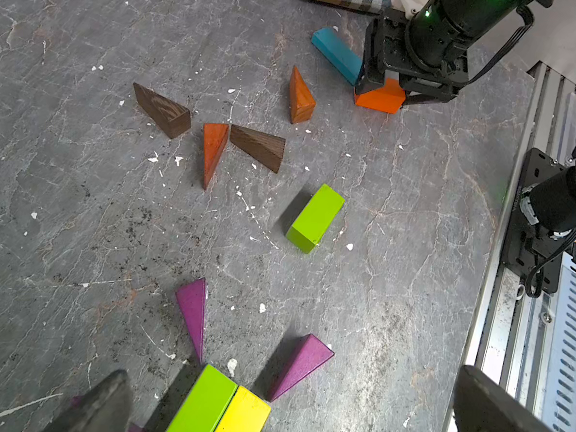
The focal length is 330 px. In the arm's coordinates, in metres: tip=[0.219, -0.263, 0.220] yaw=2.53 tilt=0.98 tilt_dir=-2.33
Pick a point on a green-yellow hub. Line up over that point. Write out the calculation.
Green-yellow hub: at (218, 431)
Where the gripper would land: (245, 391)
Offset right in the picture: about -0.019 m
Offset up in the picture: about -0.024 m
Picture right, in the arm's axes = (cos(yaw), sin(yaw)) = (cos(2.53), sin(2.53)) = (-0.819, 0.574)
Picture up, in the arm's axes = (-sin(yaw), cos(yaw)) = (-0.574, -0.819)
Move = offset right * picture right + offset up * picture up = -0.019 * (-0.819, 0.574) + (-0.024) * (-0.574, -0.819) = (0.029, 0.009) m
Target = tip + move = (0.219, -0.263) + (0.029, 0.009) = (0.248, -0.254) m
Distance to move = sqrt(0.029^2 + 0.009^2) = 0.030 m
Already lined up (within 0.02 m)? 0.030 >= 0.02, so no
